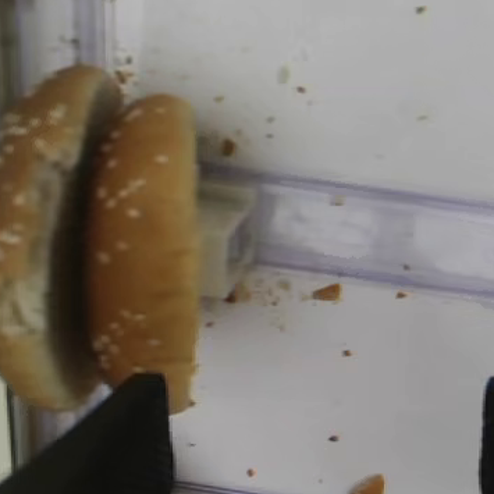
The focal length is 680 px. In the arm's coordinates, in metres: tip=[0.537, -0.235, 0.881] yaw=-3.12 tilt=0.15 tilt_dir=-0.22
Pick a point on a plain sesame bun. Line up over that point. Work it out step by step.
Plain sesame bun: pixel (28, 248)
Where the gripper would land: (374, 224)
Gap right in the picture ≈ -0.065 m
Gap up in the picture ≈ 0.022 m (measured in the arm's xy plane; from this camera angle, the point appears below the landing spot)
Picture right, in the arm's axes = (cos(yaw), sin(yaw)) = (cos(-3.12), sin(-3.12)) = (-1.000, -0.022)
Picture up, in the arm's axes = (-sin(yaw), cos(yaw)) = (0.022, -1.000)
Move = gap right × picture right + gap up × picture up = -0.065 × (-1.000, -0.022) + 0.022 × (0.022, -1.000) = (0.065, -0.021) m
New position = tip + move = (0.537, -0.235) + (0.065, -0.021) = (0.602, -0.256) m
Distance to move = √(0.065² + (-0.021)²) = 0.068 m
Lined up before the move (within 0.02 m)? 0.068 ≥ 0.02, so no
